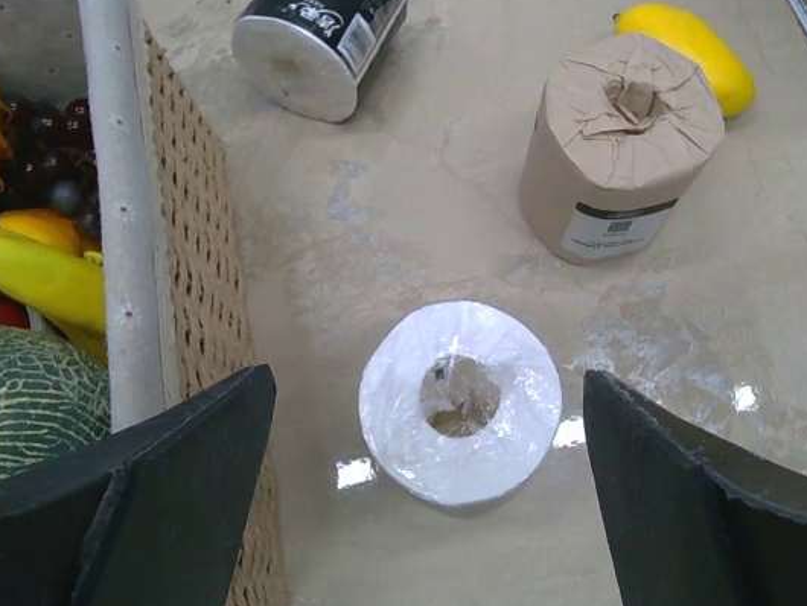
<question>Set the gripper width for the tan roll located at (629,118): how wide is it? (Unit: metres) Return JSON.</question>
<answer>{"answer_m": 0.098}</answer>
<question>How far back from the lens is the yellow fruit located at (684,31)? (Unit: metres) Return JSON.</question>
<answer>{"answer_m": 0.442}</answer>
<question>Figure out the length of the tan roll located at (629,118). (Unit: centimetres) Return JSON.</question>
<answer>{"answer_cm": 14.6}</answer>
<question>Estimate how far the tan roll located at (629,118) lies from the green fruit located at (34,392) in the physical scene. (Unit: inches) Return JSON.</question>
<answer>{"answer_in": 12.7}</answer>
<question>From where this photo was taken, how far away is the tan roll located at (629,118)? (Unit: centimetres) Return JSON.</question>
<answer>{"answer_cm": 35.6}</answer>
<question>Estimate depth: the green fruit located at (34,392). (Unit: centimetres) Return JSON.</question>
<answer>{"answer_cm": 20.5}</answer>
